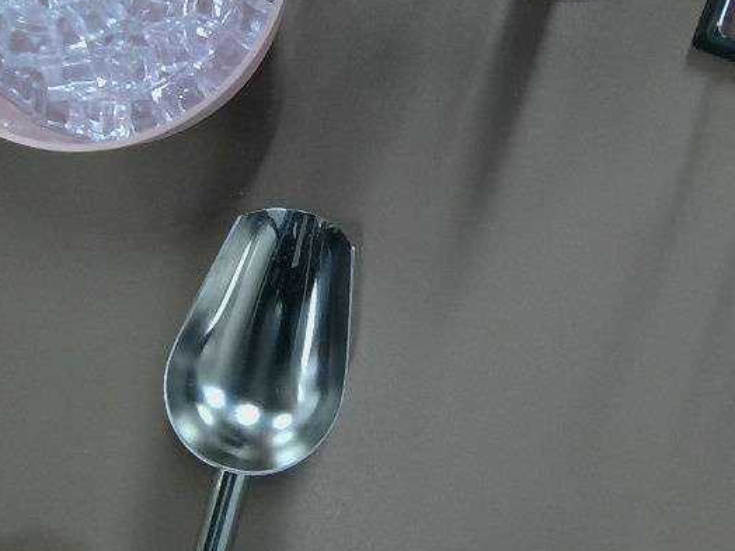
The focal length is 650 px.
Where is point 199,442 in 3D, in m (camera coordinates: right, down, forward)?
(-0.090, 0.090, 0.351)

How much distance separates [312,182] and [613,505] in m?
0.265

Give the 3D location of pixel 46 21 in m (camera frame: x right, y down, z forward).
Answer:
(-0.162, -0.128, 0.319)

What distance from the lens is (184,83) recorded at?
0.322m

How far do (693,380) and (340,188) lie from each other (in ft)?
0.785

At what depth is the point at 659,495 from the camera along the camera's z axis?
0.396 metres

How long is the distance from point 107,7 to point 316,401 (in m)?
0.238

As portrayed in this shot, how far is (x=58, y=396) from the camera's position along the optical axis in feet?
1.306

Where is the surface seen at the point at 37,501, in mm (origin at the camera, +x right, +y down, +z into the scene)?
(-204, 140, 402)

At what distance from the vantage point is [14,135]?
0.966ft

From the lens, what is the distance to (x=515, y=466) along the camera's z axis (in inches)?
15.59

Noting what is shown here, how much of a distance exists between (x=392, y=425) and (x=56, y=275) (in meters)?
0.224

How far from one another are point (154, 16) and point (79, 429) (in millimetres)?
249

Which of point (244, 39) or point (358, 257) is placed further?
point (358, 257)

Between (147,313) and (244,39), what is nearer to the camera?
(244,39)

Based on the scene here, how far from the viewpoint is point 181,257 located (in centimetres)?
39.2

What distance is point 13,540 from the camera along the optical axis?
15.90 inches

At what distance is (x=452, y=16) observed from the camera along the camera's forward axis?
381 millimetres

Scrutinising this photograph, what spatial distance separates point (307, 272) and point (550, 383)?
0.523 ft

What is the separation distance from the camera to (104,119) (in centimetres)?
31.4
